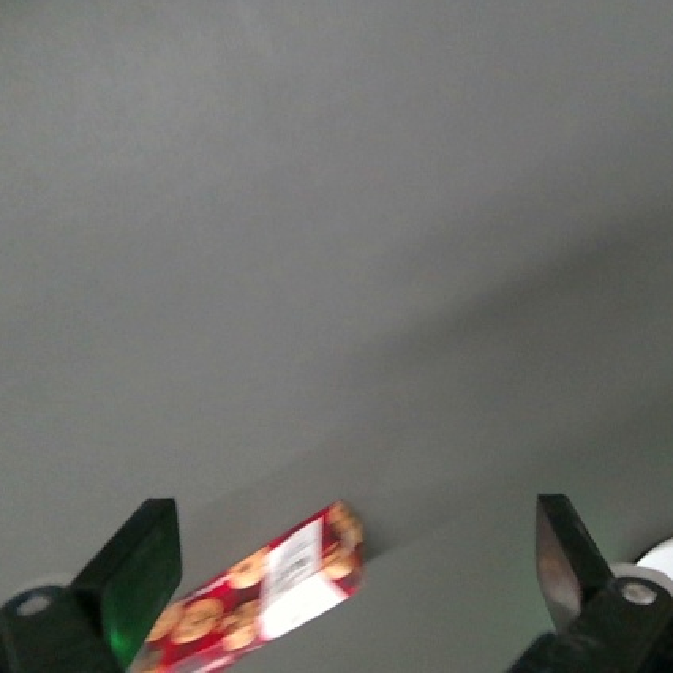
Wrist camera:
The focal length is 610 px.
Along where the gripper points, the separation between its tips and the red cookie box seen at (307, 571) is 350 mm.
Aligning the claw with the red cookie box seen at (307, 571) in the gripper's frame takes 67 mm to the left and 251 mm down.
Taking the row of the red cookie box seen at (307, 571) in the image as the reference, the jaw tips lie above it.
